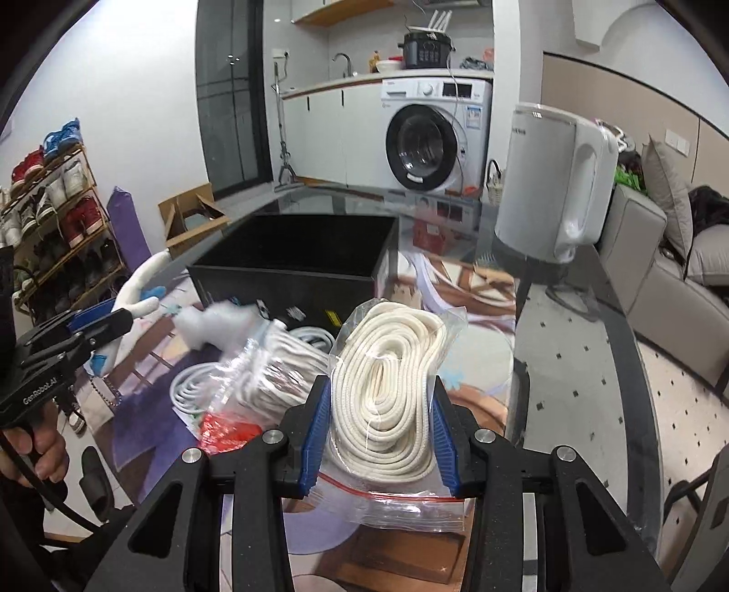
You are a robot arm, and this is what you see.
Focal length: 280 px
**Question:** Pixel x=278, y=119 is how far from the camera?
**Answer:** Seen from the camera, pixel x=278, y=119 lies at a depth of 186.5 cm.

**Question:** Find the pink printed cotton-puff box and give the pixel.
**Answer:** I can't answer that: there isn't a pink printed cotton-puff box in the photo.

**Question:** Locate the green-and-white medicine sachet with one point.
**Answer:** No green-and-white medicine sachet in view, so I can't say.

